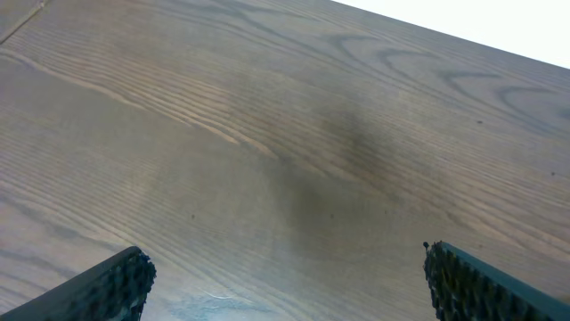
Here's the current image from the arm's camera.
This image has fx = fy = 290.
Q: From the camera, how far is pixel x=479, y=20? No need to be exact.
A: It's roughly 0.48 m from the lens.
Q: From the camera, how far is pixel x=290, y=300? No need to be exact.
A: It's roughly 0.34 m from the lens.
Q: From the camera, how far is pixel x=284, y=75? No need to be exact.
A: It's roughly 0.47 m from the lens.
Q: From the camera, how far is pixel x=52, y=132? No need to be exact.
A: It's roughly 0.42 m from the lens.
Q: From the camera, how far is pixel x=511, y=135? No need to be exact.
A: It's roughly 0.44 m from the lens.
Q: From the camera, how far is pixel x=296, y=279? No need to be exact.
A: It's roughly 0.35 m from the lens.
